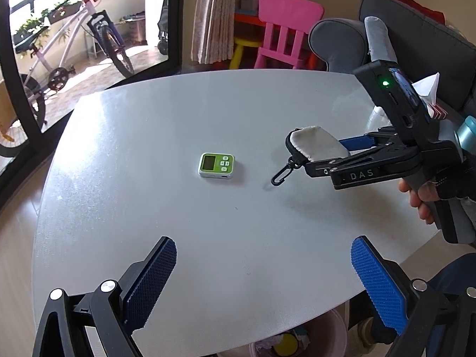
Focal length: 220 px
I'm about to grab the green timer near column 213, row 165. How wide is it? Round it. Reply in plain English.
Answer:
Measured across, the green timer near column 213, row 165 comes to 5 centimeters.
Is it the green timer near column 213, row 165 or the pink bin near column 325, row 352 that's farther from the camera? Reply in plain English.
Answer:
From the camera's viewpoint, the farther of the green timer near column 213, row 165 and the pink bin near column 325, row 352 is the pink bin.
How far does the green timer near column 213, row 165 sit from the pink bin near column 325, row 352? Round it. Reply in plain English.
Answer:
The Euclidean distance from the pink bin near column 325, row 352 to the green timer near column 213, row 165 measures 50 centimeters.
